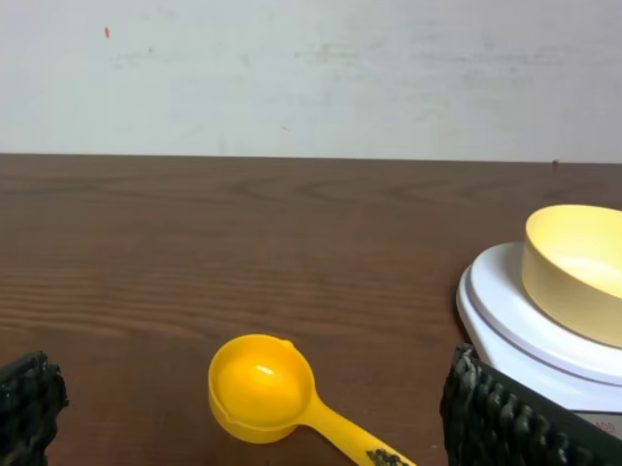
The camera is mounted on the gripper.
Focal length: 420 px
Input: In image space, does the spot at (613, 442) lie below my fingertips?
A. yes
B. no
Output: A.
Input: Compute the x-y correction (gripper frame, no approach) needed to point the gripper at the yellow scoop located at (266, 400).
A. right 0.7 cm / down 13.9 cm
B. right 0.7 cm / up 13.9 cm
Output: A.
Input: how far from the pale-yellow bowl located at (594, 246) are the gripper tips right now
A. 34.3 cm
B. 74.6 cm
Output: A.
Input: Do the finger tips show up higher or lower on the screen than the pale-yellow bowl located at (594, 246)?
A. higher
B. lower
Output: B.
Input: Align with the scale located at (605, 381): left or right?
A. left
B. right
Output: B.
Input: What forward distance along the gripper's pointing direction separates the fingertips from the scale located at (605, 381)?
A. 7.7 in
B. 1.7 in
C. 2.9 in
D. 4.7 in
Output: D.
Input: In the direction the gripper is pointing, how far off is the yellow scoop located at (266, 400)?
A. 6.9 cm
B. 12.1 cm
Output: B.
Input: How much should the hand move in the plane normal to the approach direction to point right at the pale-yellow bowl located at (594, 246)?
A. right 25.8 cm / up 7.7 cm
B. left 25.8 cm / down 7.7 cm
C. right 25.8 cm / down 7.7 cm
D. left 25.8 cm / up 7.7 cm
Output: C.
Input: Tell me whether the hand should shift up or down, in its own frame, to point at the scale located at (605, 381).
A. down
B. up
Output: A.
